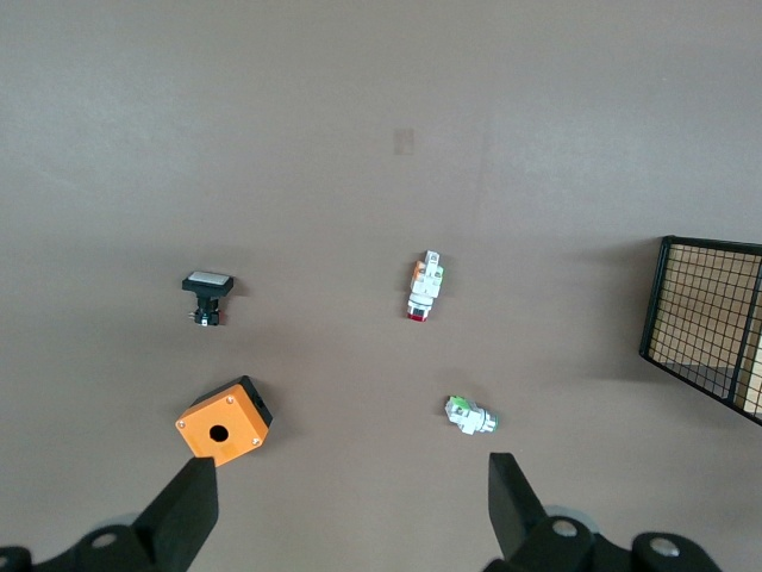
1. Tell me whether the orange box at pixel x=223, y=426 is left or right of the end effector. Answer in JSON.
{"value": "left"}
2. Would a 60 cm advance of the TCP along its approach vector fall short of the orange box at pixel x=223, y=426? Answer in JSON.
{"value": false}
